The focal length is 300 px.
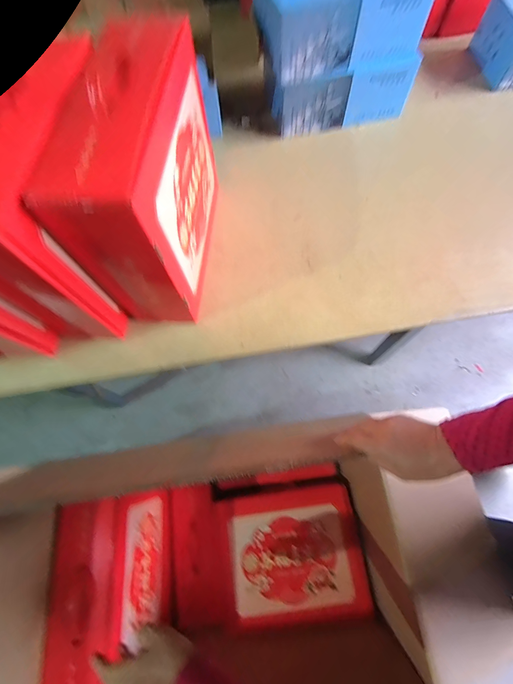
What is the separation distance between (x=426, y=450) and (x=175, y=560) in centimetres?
70.4

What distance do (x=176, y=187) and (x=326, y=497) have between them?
728 millimetres

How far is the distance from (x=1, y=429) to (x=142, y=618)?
930 millimetres

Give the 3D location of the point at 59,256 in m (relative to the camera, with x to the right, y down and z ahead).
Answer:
(-0.242, -0.105, 0.365)

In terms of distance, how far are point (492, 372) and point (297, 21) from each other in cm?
125.3

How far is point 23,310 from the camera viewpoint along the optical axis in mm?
454

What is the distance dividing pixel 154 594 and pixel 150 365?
0.54 m

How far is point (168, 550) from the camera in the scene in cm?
74.2

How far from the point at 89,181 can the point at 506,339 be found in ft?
4.93

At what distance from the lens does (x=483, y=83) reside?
80.3 centimetres

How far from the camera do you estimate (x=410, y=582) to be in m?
0.49

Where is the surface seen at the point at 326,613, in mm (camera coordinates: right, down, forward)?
(150, 579, 635)

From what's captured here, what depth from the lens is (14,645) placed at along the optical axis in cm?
89.7

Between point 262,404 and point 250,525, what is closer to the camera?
point 250,525

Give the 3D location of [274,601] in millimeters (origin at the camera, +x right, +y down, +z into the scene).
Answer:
(39, 573, 658)

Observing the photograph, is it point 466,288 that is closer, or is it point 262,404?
point 466,288

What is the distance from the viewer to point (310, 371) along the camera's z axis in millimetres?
1190

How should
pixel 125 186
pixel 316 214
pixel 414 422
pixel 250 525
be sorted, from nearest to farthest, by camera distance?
pixel 125 186 → pixel 414 422 → pixel 316 214 → pixel 250 525

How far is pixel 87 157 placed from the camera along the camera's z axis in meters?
0.30

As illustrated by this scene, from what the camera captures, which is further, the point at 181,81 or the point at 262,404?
the point at 262,404

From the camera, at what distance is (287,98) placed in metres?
0.63

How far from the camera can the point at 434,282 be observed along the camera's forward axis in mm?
553

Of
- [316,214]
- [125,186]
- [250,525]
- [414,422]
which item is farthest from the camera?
[250,525]
